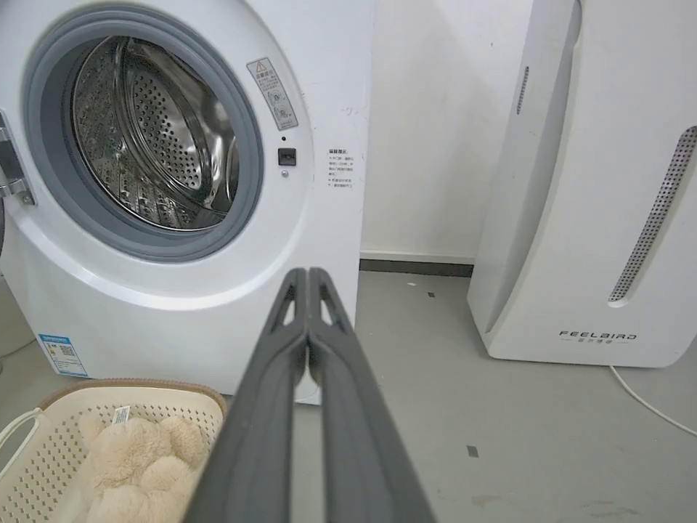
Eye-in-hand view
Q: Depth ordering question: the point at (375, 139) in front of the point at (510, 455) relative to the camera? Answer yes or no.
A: No
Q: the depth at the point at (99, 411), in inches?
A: 20.5in
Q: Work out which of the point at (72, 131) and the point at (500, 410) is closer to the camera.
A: The point at (72, 131)
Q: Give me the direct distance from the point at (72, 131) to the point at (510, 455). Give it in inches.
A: 35.0in
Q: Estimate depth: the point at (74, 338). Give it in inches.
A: 23.8in
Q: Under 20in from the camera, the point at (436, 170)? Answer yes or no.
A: No
